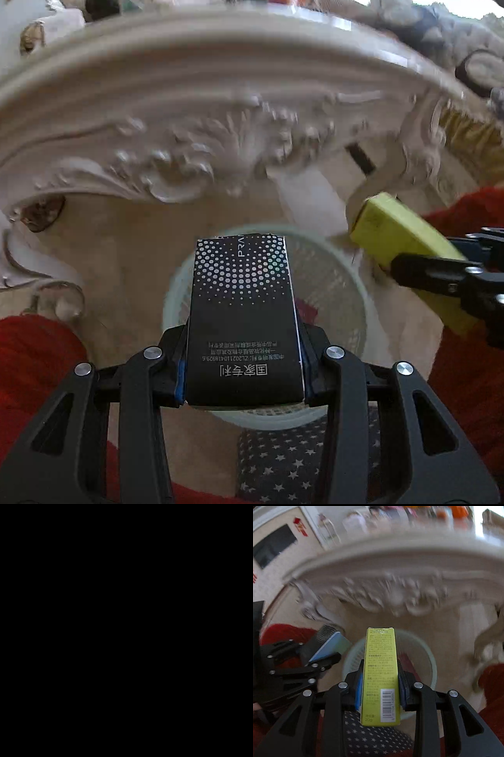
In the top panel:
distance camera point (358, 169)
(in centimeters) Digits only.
78.4

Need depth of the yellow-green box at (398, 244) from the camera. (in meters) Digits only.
0.110

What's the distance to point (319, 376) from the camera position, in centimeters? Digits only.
7.0

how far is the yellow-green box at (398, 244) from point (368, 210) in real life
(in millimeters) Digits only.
25

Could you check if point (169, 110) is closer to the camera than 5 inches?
no

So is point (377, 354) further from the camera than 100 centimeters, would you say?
no

